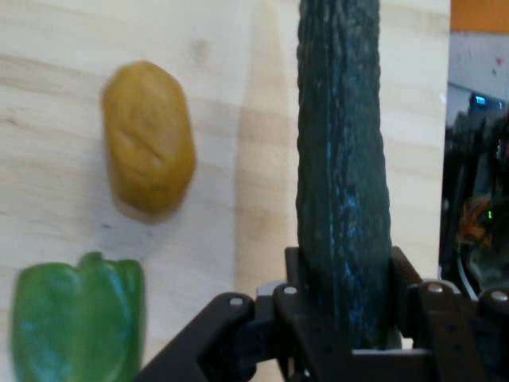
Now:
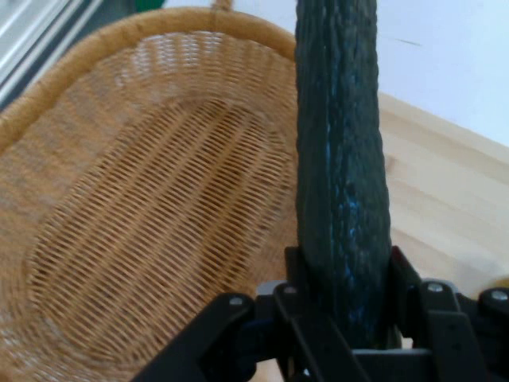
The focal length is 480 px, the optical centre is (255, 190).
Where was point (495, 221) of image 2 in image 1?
[143, 24]
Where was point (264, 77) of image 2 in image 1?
out of view
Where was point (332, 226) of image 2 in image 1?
moved
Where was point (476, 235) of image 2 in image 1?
[122, 45]
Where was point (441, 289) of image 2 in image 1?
on the gripper
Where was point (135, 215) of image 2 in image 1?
out of view
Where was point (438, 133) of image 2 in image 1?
out of view
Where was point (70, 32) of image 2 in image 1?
out of view
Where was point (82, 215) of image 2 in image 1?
out of view
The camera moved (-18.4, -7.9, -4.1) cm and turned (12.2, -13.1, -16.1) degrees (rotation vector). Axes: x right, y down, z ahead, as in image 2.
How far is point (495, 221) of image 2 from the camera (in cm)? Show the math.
Match in image 1: (143, 24)
Lens distortion: small
Without the rotation = (143, 24) rotated by (-12.2, 13.1, 16.1) degrees = (289, 125)
Parallax in x = 289 - 495 = -206 px
Pixels from centre = 289 - 255 = 34 px
Depth = (focal length * move right - pixels from centre * move ahead) / parallax = (480 * (-18.4) - 34 * (-4.1)) / (-206) = (-8832 - (-139.4)) / (-206) = -8692.6 / (-206) = 42.2 cm
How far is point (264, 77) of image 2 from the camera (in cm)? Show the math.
Match in image 1: out of view, so can't triangulate
Depth by eye: about 47.3 cm
